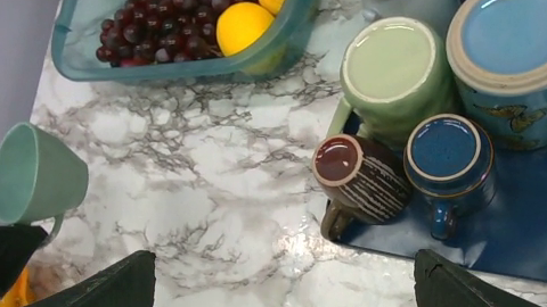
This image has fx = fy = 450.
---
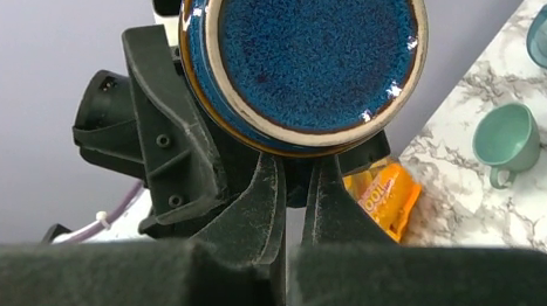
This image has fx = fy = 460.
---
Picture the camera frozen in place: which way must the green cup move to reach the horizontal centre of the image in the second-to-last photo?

right

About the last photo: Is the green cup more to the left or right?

right

